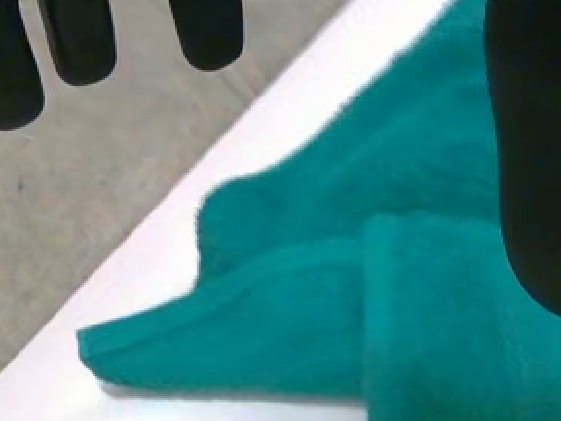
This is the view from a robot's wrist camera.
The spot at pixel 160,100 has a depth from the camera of 686 millimetres.
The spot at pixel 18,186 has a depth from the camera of 638 millimetres.
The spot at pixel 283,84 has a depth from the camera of 694 millimetres.
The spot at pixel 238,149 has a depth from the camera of 646 millimetres.
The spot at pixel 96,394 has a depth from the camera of 469 millimetres.
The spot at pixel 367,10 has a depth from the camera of 691 millimetres.
